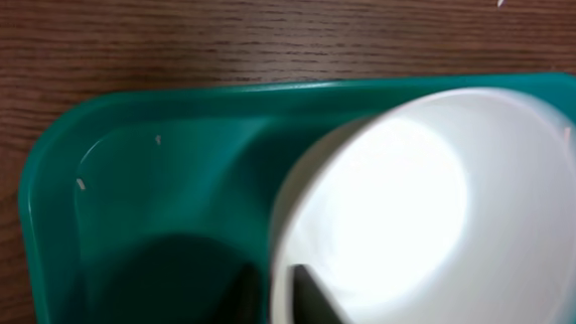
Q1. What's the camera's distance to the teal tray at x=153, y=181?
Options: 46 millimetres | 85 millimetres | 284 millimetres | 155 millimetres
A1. 155 millimetres

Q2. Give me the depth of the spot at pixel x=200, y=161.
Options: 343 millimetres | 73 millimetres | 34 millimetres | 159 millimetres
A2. 159 millimetres

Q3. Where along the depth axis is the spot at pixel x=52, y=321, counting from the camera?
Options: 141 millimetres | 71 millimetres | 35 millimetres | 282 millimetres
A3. 141 millimetres

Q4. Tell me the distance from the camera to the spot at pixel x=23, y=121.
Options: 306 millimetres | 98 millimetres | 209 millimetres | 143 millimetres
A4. 143 millimetres

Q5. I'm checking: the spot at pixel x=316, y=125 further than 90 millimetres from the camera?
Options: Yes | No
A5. Yes

